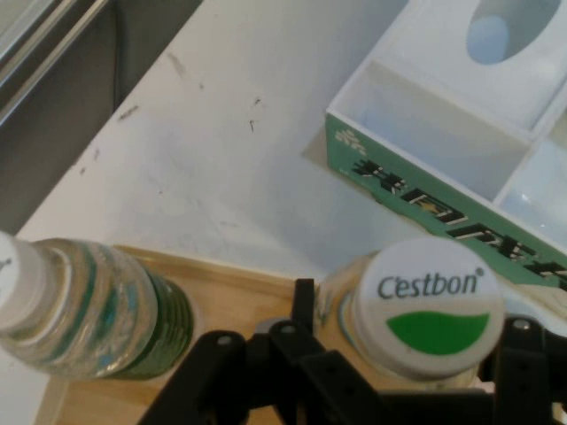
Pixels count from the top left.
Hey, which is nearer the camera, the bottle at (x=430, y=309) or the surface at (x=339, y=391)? Closer: the surface at (x=339, y=391)
